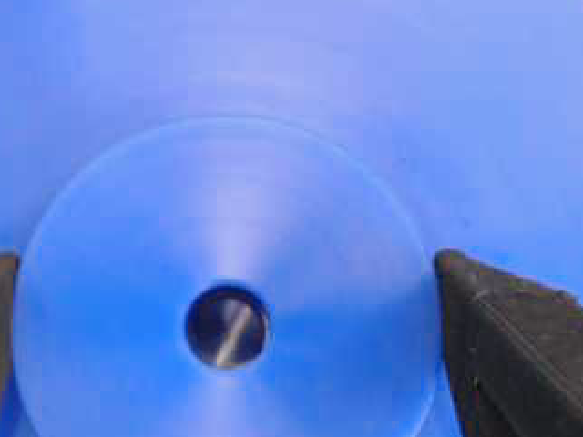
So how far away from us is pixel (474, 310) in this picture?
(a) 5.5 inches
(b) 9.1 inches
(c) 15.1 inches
(a) 5.5 inches
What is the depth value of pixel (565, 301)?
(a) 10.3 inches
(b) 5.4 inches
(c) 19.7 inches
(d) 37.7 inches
(b) 5.4 inches
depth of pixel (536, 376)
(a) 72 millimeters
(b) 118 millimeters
(b) 118 millimeters
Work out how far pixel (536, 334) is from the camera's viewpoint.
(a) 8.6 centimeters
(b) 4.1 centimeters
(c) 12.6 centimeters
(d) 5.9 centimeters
(c) 12.6 centimeters
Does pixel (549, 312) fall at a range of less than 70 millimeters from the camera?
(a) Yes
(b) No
(b) No
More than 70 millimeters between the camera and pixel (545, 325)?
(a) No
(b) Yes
(b) Yes
